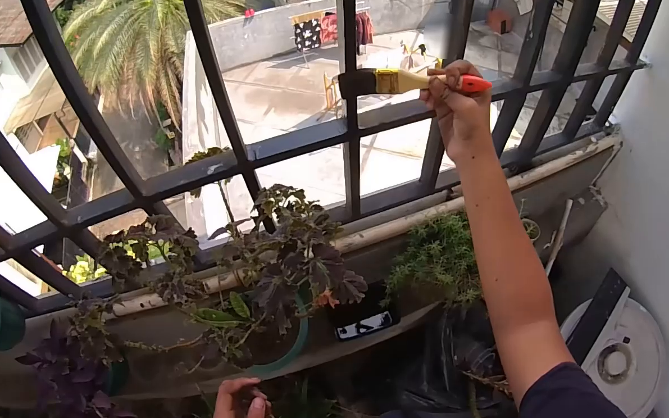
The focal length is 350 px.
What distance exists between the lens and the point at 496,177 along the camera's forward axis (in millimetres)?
360

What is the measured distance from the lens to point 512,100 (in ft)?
1.86

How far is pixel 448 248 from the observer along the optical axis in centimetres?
68.7

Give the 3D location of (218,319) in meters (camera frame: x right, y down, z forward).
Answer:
(-0.186, 0.178, 0.510)

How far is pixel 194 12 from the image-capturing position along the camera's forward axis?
28.1cm

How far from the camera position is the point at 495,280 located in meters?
0.37

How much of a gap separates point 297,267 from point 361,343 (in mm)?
725

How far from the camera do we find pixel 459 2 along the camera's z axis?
0.36 meters

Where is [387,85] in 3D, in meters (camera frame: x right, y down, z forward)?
(0.064, -0.151, 0.400)

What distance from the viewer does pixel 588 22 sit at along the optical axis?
1.386ft

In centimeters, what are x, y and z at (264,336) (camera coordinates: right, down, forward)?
(-14.7, 26.5, 67.2)

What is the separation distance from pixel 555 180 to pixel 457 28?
63.2 centimetres

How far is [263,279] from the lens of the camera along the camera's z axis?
325 millimetres

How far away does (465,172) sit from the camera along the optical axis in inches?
15.34
